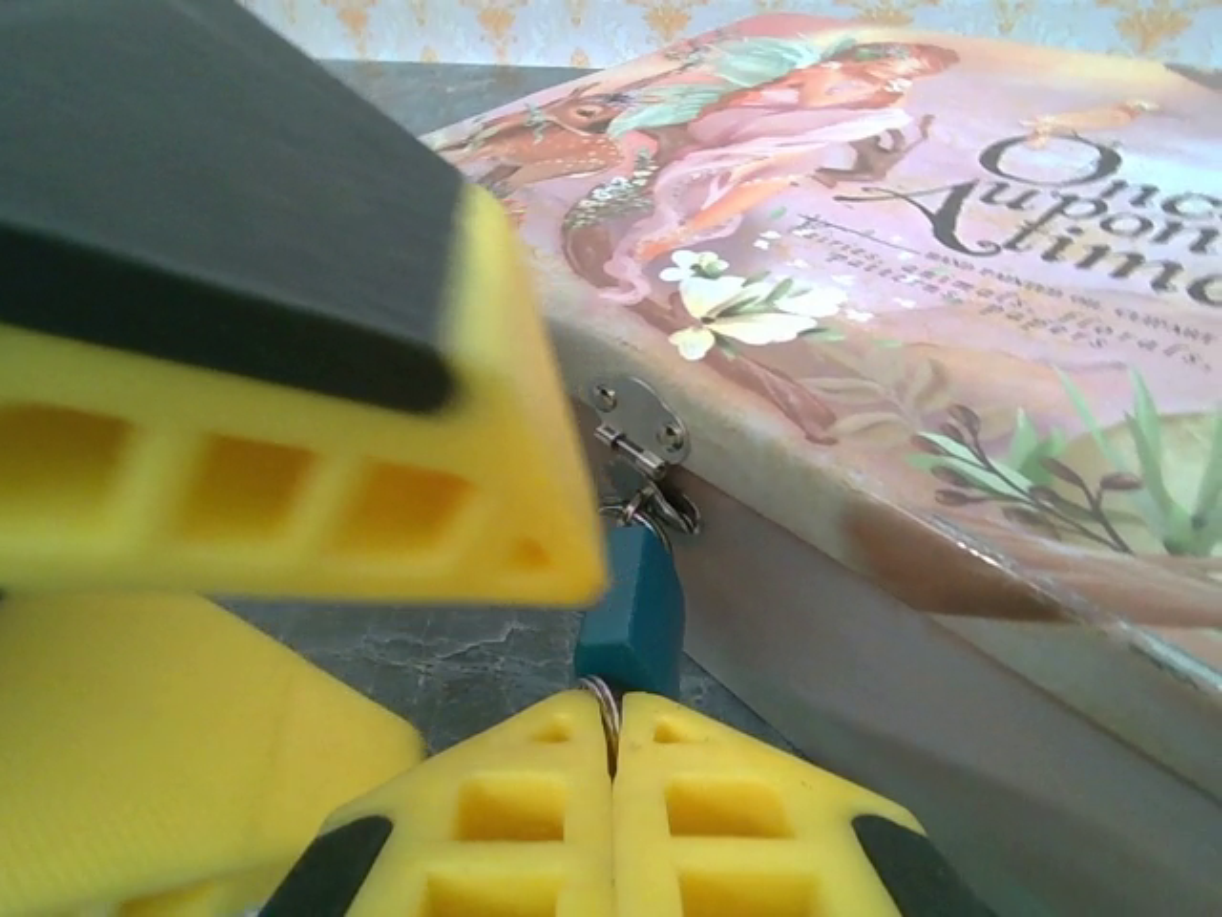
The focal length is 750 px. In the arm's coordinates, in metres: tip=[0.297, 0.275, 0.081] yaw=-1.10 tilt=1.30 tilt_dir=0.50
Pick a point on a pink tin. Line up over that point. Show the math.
Pink tin: at (841, 287)
Where the gripper would land: (621, 733)
Error right in the image ~ 0.040 m
Error up in the image ~ 0.070 m
Image right, in the arm's axes = (cos(yaw), sin(yaw)) = (cos(-1.10), sin(-1.10)) = (0.454, -0.891)
Image up, in the arm's axes = (-sin(yaw), cos(yaw)) = (0.891, 0.454)
Move = error right * image right + error up * image up = 0.040 * (0.454, -0.891) + 0.070 * (0.891, 0.454) = (0.081, -0.004) m
New position = tip + move = (0.297, 0.275) + (0.081, -0.004) = (0.378, 0.271) m
Distance to move = sqrt(0.081**2 + (-0.004)**2) = 0.081 m
Lined up to begin with (within 0.02 m)? 0.081 >= 0.02, so no
